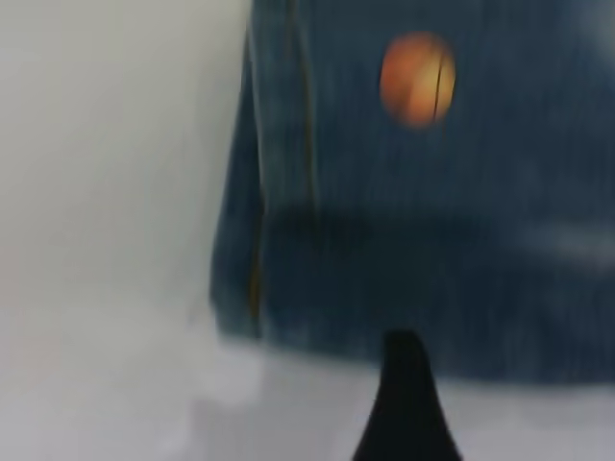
camera-to-spot at <23, 177> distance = 20.8 cm
camera depth of the spot at <23, 97> = 21.6 cm
depth of the spot at <124, 240> = 20.3 cm
the spot at <250, 409> distance from viewpoint = 19.1 cm
distance camera to the spot at <12, 139> = 21.2 cm
distance the spot at <23, 97> to the spot at <22, 357> = 9.4 cm
